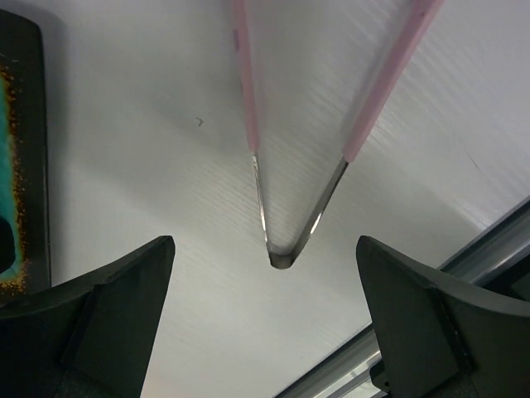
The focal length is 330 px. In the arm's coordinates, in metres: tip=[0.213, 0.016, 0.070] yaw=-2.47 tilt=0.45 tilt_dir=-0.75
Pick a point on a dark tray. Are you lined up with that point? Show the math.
Dark tray: at (22, 99)
Going straight down, the gripper lands at: (272, 192)
Offset right in the image ~ -0.129 m
Offset up in the image ~ 0.060 m
Image right, in the arm's axes = (cos(yaw), sin(yaw)) = (cos(-2.47), sin(-2.47)) = (-0.783, -0.622)
Image up, in the arm's axes = (-sin(yaw), cos(yaw)) = (0.622, -0.783)
Move = offset right * image right + offset up * image up = -0.129 * (-0.783, -0.622) + 0.060 * (0.622, -0.783) = (0.138, 0.033) m
New position = tip + move = (0.213, 0.016) + (0.138, 0.033) = (0.351, 0.049) m
Length of the move = sqrt(0.138**2 + 0.033**2) = 0.142 m
Lined up (within 0.02 m)? 0.142 >= 0.02, so no
